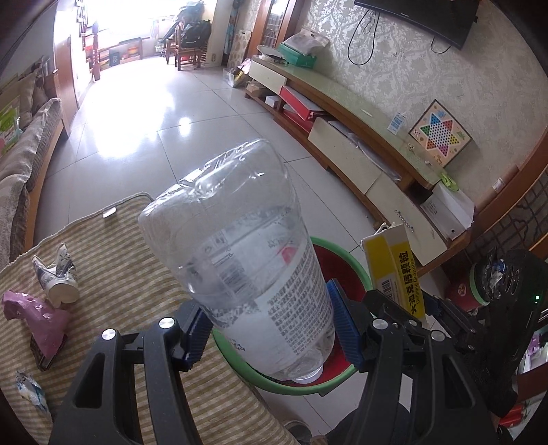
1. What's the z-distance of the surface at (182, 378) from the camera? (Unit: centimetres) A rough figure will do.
17 centimetres.
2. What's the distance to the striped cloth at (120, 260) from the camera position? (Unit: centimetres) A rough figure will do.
22 centimetres.
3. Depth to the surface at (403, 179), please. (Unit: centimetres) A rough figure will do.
79 centimetres.
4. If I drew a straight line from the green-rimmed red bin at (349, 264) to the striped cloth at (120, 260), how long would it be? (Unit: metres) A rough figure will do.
0.34 metres.
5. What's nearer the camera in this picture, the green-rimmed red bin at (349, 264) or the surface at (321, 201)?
The green-rimmed red bin at (349, 264).
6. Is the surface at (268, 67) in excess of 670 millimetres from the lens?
Yes.
